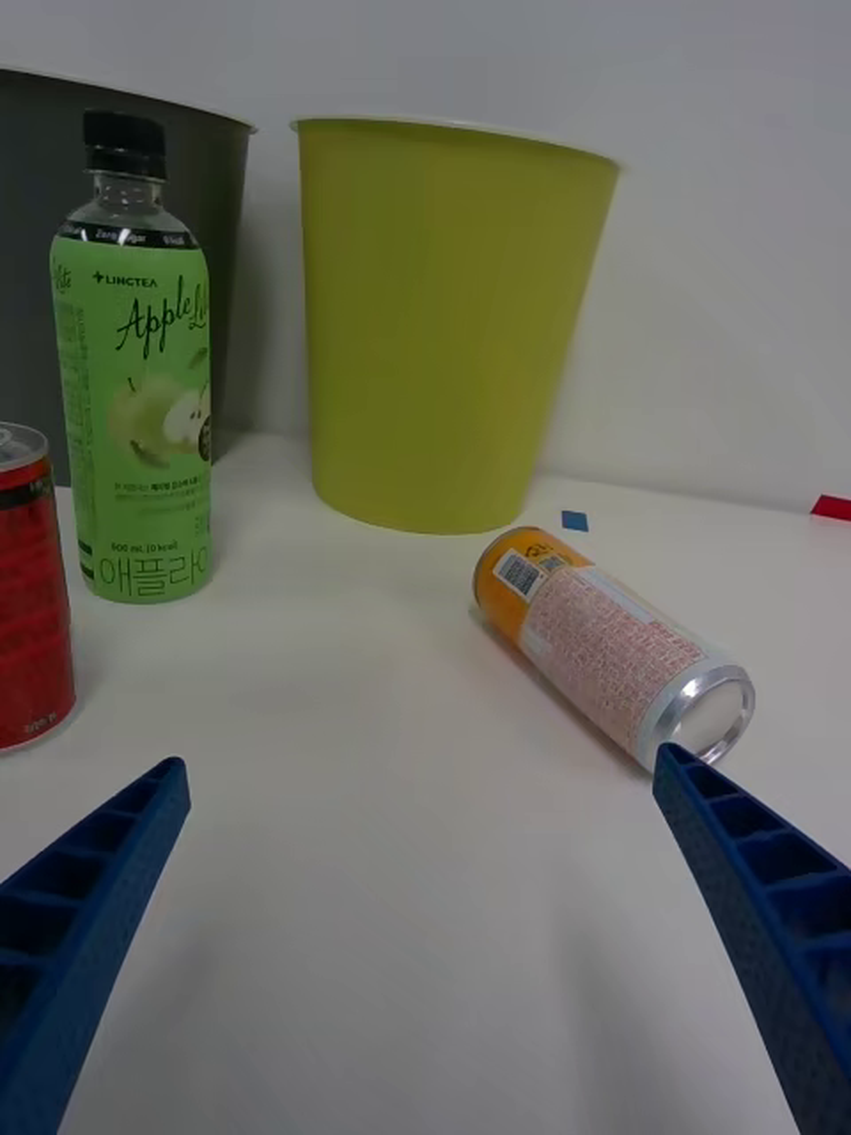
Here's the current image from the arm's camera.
Operator: How far off is the gray bin at x=36, y=268 from whoever took this picture? No need to be exact. Spell it out.
Robot: Thirty-nine centimetres
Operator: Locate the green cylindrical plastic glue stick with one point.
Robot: Not in this picture
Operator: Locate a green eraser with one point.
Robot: Can't see any green eraser
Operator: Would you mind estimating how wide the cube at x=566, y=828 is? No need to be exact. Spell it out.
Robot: Not in view
Operator: Give the pixel coordinates of a small container.
Robot: x=605, y=648
Operator: Find the light green bin and give the pixel.
Robot: x=445, y=339
